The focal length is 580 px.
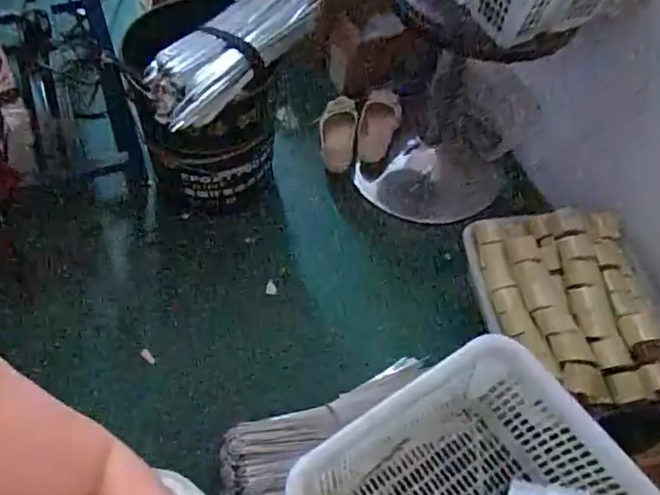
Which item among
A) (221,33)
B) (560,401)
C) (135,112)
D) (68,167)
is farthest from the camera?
(68,167)

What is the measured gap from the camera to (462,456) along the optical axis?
717mm

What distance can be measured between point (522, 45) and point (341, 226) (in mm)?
547

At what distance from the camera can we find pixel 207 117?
0.958 m

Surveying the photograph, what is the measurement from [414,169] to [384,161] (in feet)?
0.291

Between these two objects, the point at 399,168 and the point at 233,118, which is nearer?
the point at 233,118

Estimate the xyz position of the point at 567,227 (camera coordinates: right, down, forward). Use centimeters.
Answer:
(42.2, -3.6, 111.4)

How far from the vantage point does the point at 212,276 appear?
129.7 centimetres

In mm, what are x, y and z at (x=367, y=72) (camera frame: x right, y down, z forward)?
(76, -376, 1263)

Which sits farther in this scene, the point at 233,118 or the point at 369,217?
the point at 369,217

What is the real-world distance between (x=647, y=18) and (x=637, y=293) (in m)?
0.488

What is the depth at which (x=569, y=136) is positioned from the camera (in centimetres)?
131.2

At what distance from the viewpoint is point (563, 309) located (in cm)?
102.0

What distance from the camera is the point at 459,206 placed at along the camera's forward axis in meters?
1.446

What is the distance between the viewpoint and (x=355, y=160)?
133.9cm

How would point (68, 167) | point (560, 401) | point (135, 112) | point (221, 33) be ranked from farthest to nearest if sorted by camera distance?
1. point (68, 167)
2. point (135, 112)
3. point (221, 33)
4. point (560, 401)

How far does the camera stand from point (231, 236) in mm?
1239

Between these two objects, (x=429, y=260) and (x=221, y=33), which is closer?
(x=221, y=33)

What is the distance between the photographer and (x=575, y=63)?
3.897ft

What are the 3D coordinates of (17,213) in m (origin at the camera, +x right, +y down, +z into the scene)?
(-0.658, -0.071, 1.157)

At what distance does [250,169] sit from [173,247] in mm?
285

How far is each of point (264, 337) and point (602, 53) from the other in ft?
2.923

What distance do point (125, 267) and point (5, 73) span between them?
553 millimetres
